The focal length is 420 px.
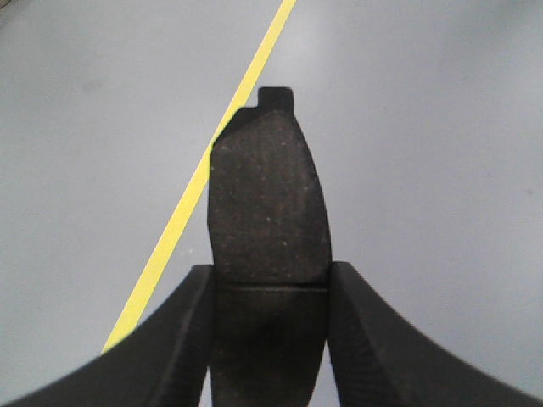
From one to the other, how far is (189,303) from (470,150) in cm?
135.2

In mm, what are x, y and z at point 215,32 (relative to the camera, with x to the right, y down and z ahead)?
(-224, -650, 1759)

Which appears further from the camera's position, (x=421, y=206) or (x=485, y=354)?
(x=421, y=206)

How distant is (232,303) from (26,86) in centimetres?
189.1

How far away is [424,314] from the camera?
1038 mm

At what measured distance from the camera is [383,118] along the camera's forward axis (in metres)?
1.40

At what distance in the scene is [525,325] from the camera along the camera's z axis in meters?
1.00

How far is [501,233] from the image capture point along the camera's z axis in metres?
1.13

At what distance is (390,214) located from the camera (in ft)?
3.92

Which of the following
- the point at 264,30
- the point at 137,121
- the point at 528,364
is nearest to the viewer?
the point at 528,364

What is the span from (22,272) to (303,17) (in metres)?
1.38

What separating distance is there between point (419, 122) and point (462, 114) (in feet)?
0.46

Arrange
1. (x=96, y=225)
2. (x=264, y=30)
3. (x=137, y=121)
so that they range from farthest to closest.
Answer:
(x=264, y=30) > (x=137, y=121) > (x=96, y=225)

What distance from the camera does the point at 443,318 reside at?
1.03m

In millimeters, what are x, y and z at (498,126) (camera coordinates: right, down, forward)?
(711, -195, 1328)

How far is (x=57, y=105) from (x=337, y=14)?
3.791ft

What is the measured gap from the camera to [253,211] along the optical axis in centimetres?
12.2

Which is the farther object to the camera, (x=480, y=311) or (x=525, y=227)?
(x=525, y=227)

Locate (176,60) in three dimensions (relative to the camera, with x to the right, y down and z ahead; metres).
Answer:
(-0.370, -0.512, 1.685)

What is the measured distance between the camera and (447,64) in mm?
1504

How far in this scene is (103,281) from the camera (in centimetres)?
118.4

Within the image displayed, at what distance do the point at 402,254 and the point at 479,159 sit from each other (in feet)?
1.32
